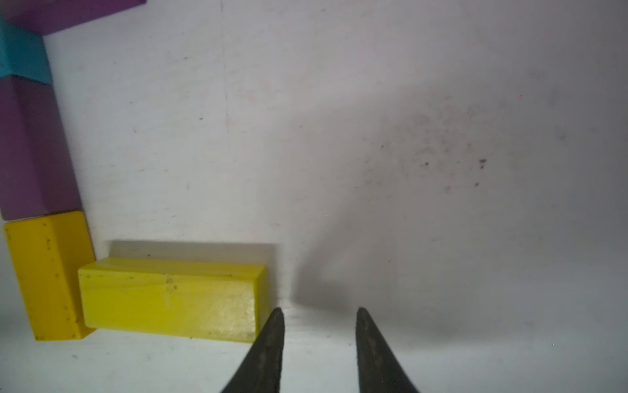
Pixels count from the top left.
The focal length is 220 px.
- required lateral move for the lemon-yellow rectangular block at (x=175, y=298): Left
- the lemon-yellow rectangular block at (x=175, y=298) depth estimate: 4 in
